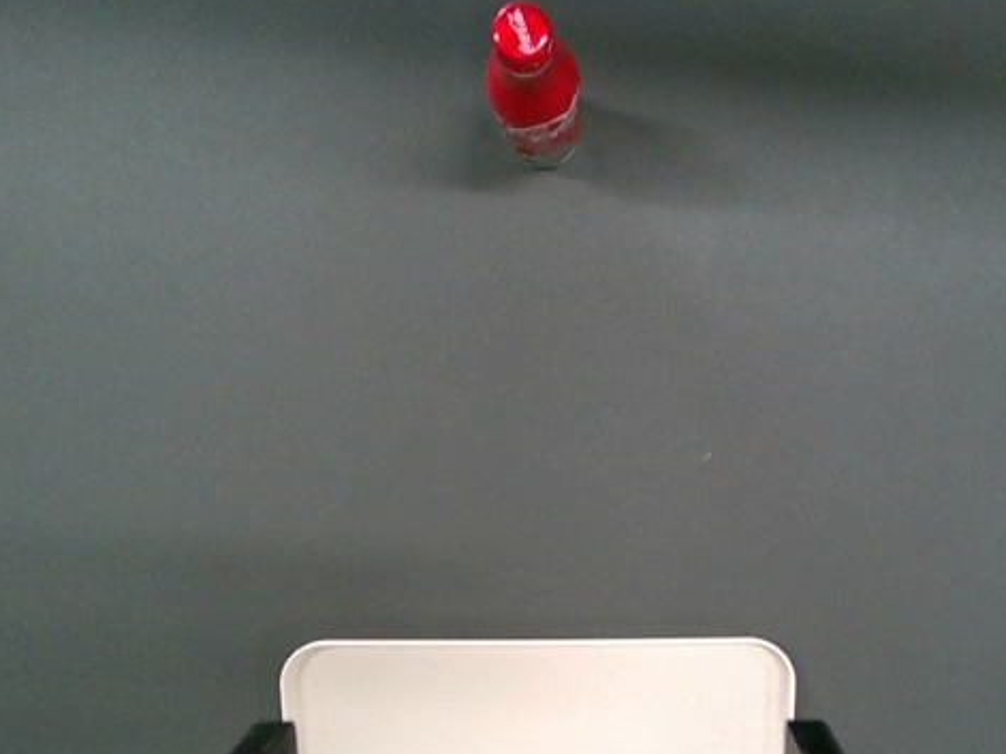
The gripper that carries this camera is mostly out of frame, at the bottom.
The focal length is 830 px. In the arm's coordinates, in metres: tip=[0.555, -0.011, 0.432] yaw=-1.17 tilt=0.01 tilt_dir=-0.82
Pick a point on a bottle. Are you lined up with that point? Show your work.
Bottle: at (535, 73)
Spot straight below the gripper: (567, 454)
Gap right in the picture ≈ -0.010 m
Gap up in the picture ≈ 0.208 m
Picture right, in the arm's axes = (cos(yaw), sin(yaw)) = (cos(-1.17), sin(-1.17)) = (0.390, -0.921)
Picture up, in the arm's axes = (-sin(yaw), cos(yaw)) = (0.921, 0.390)
Move = gap right × picture right + gap up × picture up = -0.010 × (0.390, -0.921) + 0.208 × (0.921, 0.390) = (0.188, 0.090) m
New position = tip + move = (0.555, -0.011) + (0.188, 0.090) = (0.743, 0.079) m
Length of the move = √(0.188² + 0.090²) = 0.208 m
Lined up (within 0.02 m)? 0.208 ≥ 0.02, so no
